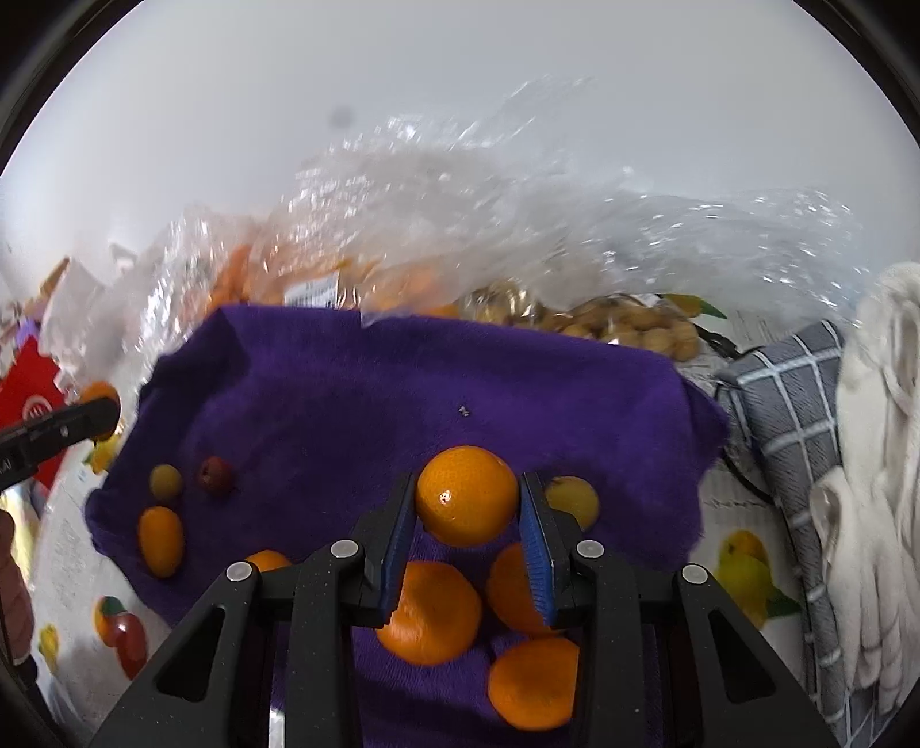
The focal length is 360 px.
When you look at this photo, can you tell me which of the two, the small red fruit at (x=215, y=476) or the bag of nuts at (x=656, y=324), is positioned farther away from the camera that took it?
The bag of nuts
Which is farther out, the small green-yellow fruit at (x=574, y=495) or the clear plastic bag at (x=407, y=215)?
The clear plastic bag
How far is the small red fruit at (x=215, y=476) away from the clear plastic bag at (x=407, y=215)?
202 millimeters
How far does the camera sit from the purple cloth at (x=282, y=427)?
198 millimeters
